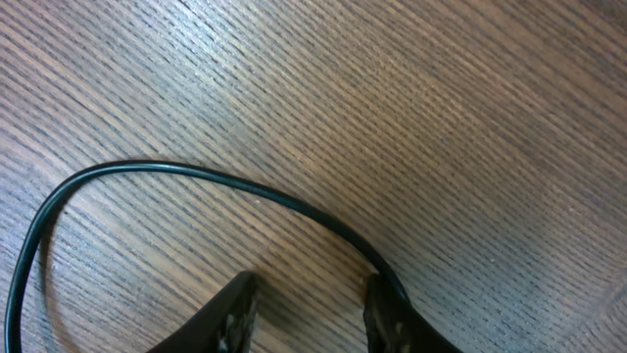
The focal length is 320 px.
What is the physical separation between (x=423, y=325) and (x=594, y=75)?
0.291ft

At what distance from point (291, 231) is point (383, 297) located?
0.111 feet

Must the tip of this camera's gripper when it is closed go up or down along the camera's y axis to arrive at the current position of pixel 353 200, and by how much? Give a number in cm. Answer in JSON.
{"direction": "up", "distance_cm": 2.7}

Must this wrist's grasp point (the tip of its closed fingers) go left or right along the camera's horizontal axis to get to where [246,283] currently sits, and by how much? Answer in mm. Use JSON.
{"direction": "left", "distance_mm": 17}

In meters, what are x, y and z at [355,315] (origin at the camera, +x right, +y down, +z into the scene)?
(0.013, 0.044, 0.101)

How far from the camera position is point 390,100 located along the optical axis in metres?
0.093

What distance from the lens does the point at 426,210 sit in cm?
9.7

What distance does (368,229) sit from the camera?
0.097 m

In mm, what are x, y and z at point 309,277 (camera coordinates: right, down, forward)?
(-2, 31, 99)

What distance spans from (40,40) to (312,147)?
8.4 cm

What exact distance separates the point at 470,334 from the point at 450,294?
0.016 meters

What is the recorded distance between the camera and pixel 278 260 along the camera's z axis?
98 mm

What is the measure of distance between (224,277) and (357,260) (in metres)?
0.042

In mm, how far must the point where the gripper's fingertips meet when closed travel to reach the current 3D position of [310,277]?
5

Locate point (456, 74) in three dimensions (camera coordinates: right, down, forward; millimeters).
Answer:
(41, -30, 92)

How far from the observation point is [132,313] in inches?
3.95

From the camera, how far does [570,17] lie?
90 millimetres

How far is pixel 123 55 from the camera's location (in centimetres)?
9.1

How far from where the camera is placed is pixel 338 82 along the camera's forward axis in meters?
0.092

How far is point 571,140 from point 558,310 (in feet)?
0.177

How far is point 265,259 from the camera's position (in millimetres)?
98

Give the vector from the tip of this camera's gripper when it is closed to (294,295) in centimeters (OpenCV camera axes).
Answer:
(-0.5, 0.3, 0.5)
